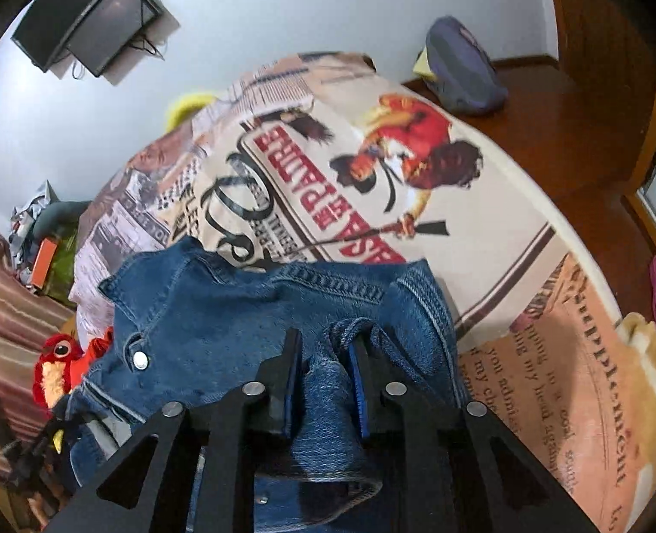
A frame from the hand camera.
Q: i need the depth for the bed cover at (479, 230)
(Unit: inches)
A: 7.3 inches
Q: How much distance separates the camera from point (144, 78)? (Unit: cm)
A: 71.7 centimetres
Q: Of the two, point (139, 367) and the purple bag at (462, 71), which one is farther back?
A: the purple bag at (462, 71)
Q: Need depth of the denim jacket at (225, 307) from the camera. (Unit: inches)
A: 6.1 inches
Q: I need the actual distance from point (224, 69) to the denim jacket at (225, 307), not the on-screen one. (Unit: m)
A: 1.159 metres
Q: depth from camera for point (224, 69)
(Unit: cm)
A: 83.1 centimetres
